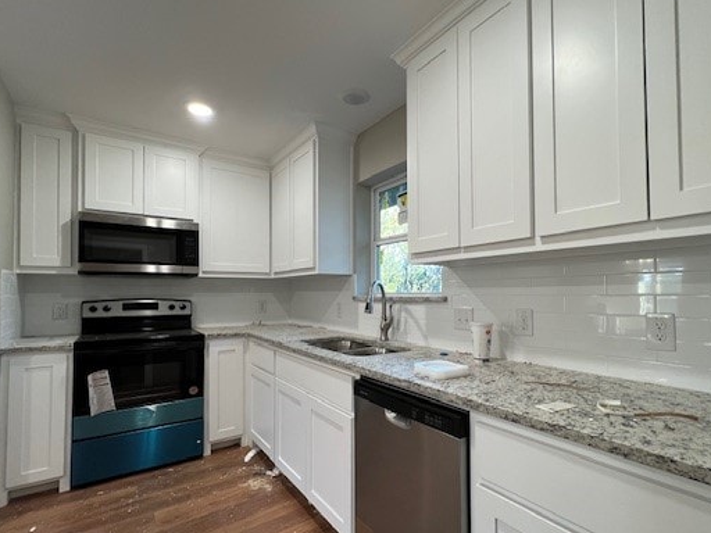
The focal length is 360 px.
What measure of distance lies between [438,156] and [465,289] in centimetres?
67

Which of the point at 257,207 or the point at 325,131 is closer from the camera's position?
the point at 325,131

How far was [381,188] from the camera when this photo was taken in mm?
2781

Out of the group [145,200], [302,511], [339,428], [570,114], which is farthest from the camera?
[145,200]

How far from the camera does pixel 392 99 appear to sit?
2309 millimetres

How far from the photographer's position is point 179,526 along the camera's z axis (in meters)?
1.86

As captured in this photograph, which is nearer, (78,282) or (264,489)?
(264,489)

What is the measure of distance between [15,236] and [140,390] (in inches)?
49.7

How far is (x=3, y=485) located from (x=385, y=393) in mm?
2422

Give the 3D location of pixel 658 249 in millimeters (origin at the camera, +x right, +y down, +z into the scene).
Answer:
(1016, -55, 1157)

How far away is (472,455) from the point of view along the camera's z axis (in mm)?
1023

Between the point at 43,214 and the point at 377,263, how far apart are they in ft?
7.44

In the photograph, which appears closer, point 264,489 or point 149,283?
point 264,489

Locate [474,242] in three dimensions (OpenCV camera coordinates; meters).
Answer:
(0.48, -0.09, 1.44)

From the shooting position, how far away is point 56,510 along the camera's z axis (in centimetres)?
206

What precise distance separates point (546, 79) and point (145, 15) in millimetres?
1671

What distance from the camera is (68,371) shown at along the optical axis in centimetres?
232

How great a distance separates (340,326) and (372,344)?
2.02 feet

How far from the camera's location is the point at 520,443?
902mm

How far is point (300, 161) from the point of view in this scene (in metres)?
2.86

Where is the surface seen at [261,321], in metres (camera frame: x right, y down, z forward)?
(-0.91, 0.55, 3.57)

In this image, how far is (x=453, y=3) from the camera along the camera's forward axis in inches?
61.0

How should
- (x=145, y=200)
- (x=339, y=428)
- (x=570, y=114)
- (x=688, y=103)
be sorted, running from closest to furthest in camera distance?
(x=688, y=103), (x=570, y=114), (x=339, y=428), (x=145, y=200)
